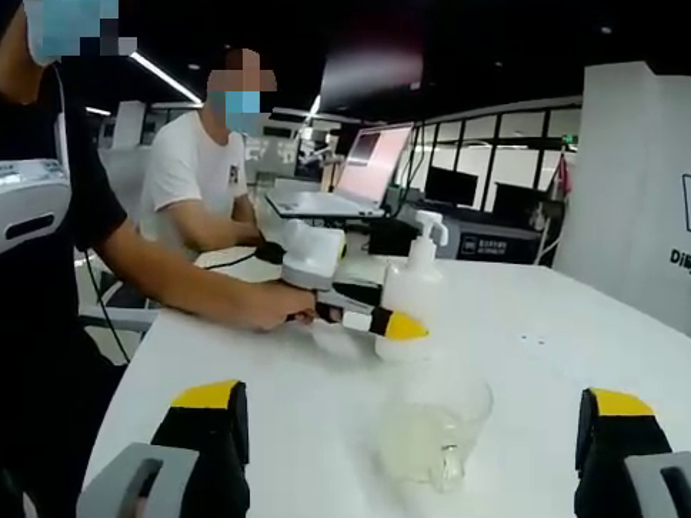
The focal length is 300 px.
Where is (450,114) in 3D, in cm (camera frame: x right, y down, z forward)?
(161.3, -234.4, 423.4)

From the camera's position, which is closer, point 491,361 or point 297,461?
point 297,461

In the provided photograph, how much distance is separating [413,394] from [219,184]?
759 mm

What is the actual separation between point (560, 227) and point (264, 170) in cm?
443.3

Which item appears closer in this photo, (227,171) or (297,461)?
(297,461)

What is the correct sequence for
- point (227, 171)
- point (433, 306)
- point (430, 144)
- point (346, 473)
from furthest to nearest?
1. point (430, 144)
2. point (227, 171)
3. point (433, 306)
4. point (346, 473)

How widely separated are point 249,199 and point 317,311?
760 millimetres

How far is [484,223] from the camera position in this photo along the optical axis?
2.30 meters

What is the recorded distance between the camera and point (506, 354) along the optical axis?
386 mm

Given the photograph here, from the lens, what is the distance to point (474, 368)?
1.147 ft

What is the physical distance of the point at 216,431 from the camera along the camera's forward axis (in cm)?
7.5

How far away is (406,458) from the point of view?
18.0 cm

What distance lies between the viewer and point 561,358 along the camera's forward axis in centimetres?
36.9

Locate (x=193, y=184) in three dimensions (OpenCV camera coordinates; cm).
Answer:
(-36.8, -16.9, 63.6)

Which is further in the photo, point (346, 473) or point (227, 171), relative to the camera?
point (227, 171)

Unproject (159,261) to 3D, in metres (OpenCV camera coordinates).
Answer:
(-0.268, 0.006, 0.369)

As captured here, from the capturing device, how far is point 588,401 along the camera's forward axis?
0.07 metres

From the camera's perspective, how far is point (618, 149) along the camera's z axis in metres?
1.60

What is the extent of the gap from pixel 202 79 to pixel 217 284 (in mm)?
4978

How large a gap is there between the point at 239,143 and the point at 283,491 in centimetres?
90.9

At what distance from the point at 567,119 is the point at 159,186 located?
3806 mm

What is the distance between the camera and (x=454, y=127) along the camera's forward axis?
14.411ft

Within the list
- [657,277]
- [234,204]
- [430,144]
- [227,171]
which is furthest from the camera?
[430,144]
